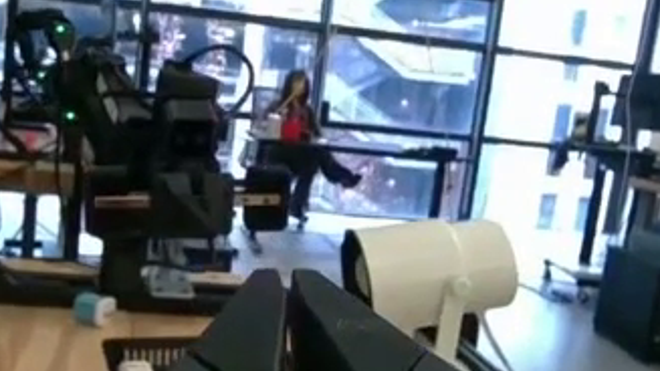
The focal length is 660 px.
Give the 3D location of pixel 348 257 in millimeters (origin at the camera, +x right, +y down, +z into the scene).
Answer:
(16, 73, 678)

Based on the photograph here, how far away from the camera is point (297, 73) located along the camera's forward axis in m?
4.348

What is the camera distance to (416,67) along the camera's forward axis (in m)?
4.680

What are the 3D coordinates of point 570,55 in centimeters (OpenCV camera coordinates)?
(167.5, -92.1, 493.9)

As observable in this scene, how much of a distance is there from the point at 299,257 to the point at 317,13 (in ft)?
5.980

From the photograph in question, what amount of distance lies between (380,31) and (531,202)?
1643 millimetres

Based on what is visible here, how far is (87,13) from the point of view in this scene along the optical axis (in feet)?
13.526

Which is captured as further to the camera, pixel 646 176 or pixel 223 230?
pixel 646 176

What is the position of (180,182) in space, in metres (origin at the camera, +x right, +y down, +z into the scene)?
(-0.129, -0.003, 0.556)

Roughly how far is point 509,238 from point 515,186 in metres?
4.393

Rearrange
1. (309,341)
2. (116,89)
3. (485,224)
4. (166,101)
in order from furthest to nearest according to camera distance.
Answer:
1. (116,89)
2. (485,224)
3. (166,101)
4. (309,341)

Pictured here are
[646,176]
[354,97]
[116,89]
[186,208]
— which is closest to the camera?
[186,208]

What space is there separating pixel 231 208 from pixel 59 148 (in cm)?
128.9

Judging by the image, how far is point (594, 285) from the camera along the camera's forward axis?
12.511 ft

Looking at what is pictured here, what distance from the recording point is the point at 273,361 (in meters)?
0.073

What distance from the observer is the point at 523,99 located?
4883 millimetres

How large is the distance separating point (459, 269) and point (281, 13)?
13.158 ft

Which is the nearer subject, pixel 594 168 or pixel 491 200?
pixel 594 168

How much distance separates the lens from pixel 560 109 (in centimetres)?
494.8

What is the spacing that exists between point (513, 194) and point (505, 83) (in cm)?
78.7

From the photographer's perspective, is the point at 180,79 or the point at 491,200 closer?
the point at 180,79

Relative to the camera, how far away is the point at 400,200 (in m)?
4.698

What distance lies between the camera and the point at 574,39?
4933 millimetres
